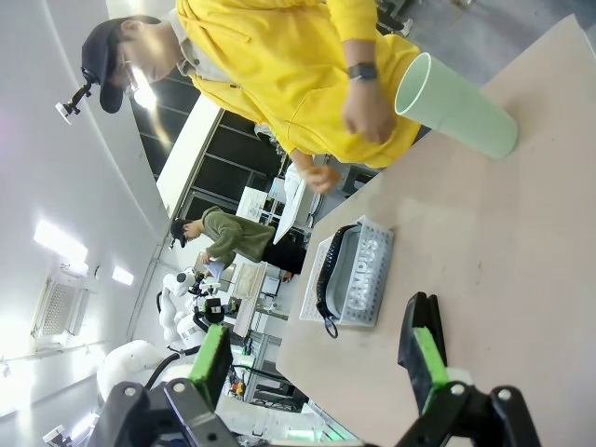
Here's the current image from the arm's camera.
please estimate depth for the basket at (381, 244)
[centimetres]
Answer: Roughly 63.7 cm.
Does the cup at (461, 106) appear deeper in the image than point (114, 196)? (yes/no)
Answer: No.
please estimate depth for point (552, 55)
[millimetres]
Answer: Roughly 311 mm.
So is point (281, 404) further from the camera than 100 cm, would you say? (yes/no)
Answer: Yes.
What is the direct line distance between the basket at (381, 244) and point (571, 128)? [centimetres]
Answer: Roughly 41.5 cm.
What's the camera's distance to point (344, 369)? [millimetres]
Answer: Roughly 660 mm.
